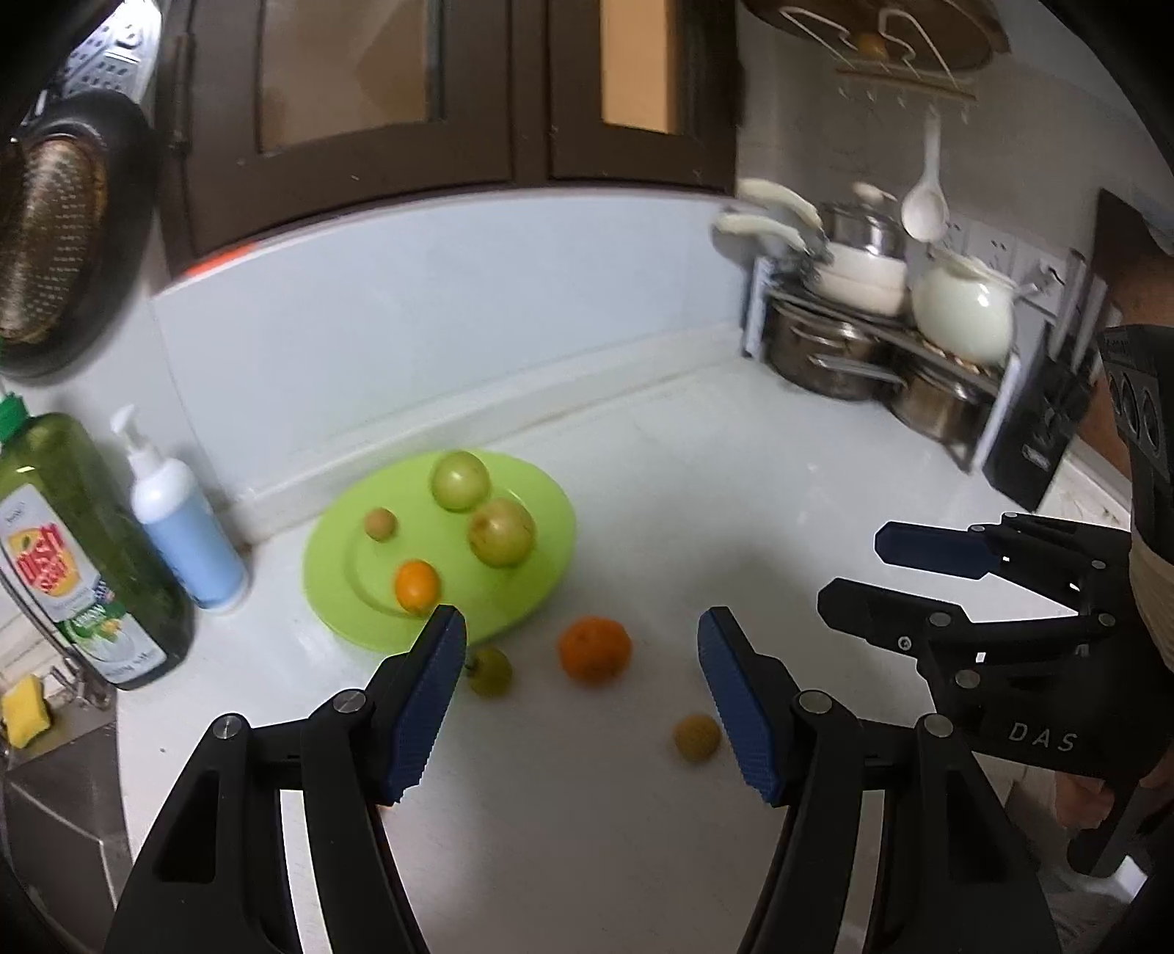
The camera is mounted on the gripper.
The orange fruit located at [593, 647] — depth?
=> about 242 millimeters
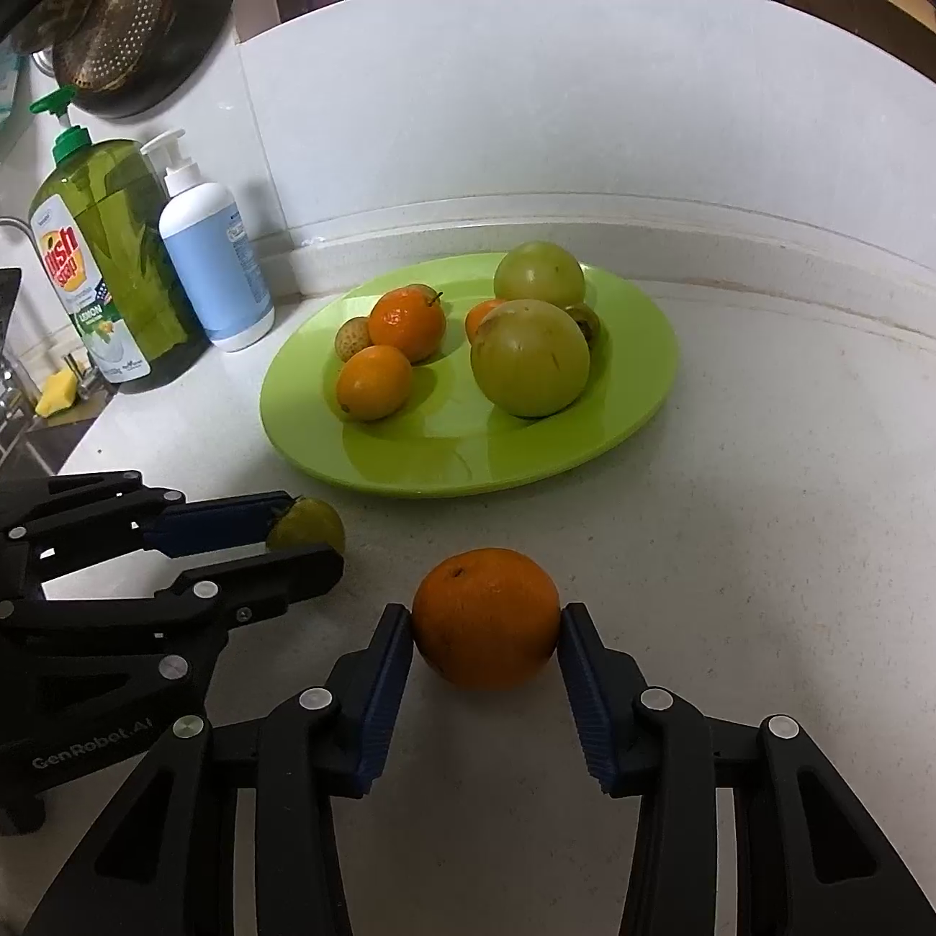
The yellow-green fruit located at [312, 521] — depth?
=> about 139 millimeters
